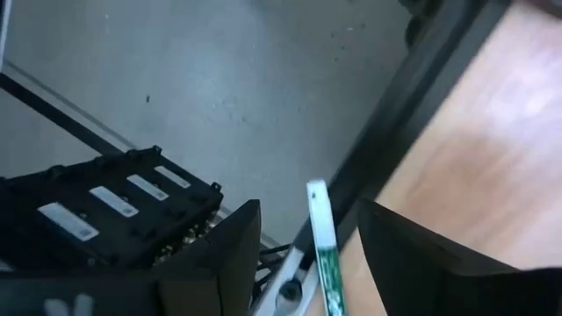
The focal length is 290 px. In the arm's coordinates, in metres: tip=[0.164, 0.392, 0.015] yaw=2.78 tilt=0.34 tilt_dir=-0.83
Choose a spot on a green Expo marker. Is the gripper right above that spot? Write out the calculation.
Green Expo marker: at (319, 200)
Going straight down, the gripper lands at: (318, 191)
Gap right in the picture ≈ 0.000 m
Gap up in the picture ≈ -0.004 m
Picture right, in the arm's axes = (cos(yaw), sin(yaw)) = (cos(2.78), sin(2.78)) = (-0.935, 0.354)
Picture up, in the arm's axes = (-sin(yaw), cos(yaw)) = (-0.354, -0.935)
Move = gap right × picture right + gap up × picture up = 0.000 × (-0.935, 0.354) + (-0.004) × (-0.354, -0.935) = (0.001, 0.004) m
Target = tip + move = (0.164, 0.392) + (0.001, 0.004) = (0.165, 0.396) m
Length of the move = √(0.001² + 0.004²) = 0.004 m
Lined up (within 0.02 m)? 0.004 < 0.02, so yes
